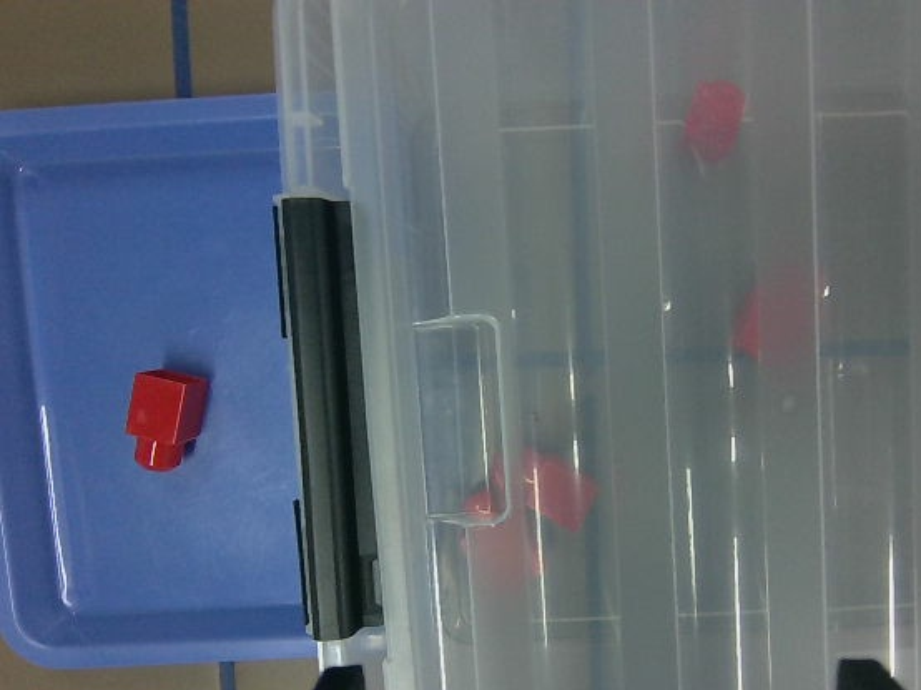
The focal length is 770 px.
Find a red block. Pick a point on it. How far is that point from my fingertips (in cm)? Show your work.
Where the fingertips would meet: pixel (596, 678), depth ≈ 16.0 cm
Red block: pixel (165, 414), depth ≈ 45.5 cm
Ahead = object depth − fingertip depth = 45.5 − 16.0 = 29.5 cm
Right of the fingertips ≈ -23.1 cm
Down from the fingertips ≈ -5.0 cm
Total distance = √(ahead² + right² + down²) = √(29.5² + (-23.1)² + (-5.0)²) = 37.8 cm
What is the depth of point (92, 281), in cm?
47.7
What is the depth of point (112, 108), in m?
0.444
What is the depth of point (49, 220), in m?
0.473
